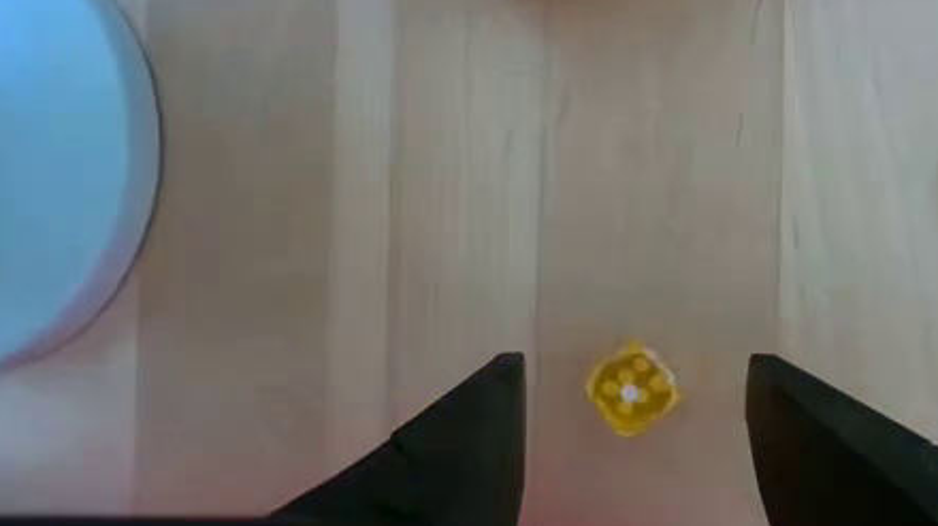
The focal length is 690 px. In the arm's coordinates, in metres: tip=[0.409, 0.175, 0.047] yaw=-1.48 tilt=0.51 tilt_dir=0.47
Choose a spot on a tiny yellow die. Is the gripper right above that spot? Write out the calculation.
Tiny yellow die: pixel (627, 388)
Going straight down, the gripper lands at: (642, 380)
Gap right in the image ~ -0.003 m
Gap up in the image ~ -0.002 m
Image right, in the arm's axes = (cos(yaw), sin(yaw)) = (cos(-1.48), sin(-1.48)) = (0.091, -0.996)
Image up, in the arm's axes = (-sin(yaw), cos(yaw)) = (0.996, 0.091)
Move = gap right * image right + gap up * image up = -0.003 * (0.091, -0.996) + (-0.002) * (0.996, 0.091) = (-0.002, 0.003) m
New position = tip + move = (0.409, 0.175) + (-0.002, 0.003) = (0.407, 0.178) m
Length of the move = sqrt((-0.002)**2 + 0.003**2) = 0.004 m
Lined up (within 0.02 m)? 0.004 < 0.02, so yes
